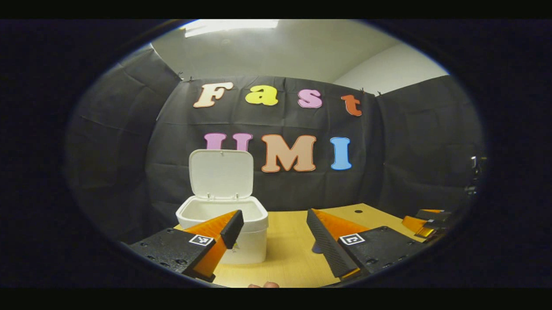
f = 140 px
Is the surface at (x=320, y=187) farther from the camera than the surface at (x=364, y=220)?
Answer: yes
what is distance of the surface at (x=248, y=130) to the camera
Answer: The surface at (x=248, y=130) sits about 0.817m away.
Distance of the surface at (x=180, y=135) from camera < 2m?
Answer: yes
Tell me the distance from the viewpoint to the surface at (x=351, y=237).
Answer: 0.067m or so.
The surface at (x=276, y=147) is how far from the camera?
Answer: I'd say 0.825m.
